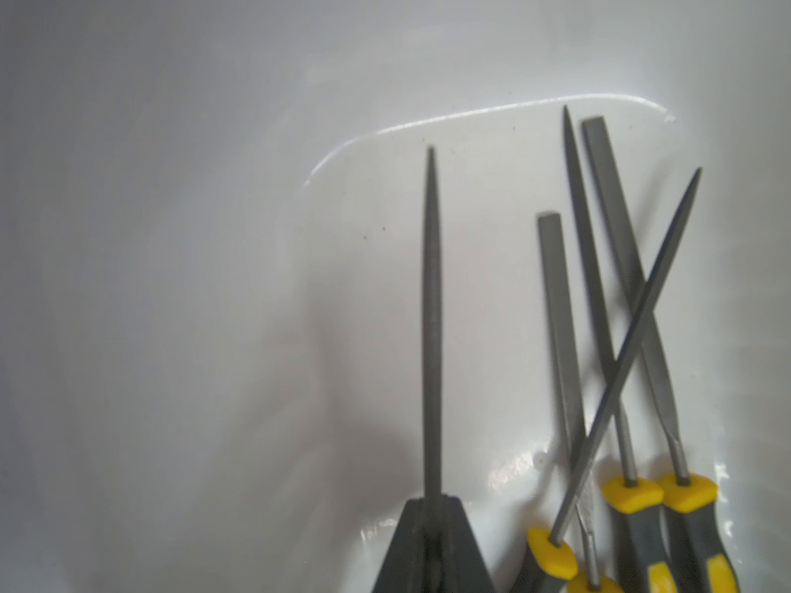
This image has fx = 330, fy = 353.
The fingertips would draw level with the thin grey shaft at <673, 237> after a forward move of 5 centimeters.
To line the gripper up with the thin grey shaft at <673, 237>, it should move 9 centimeters right and 6 centimeters up.
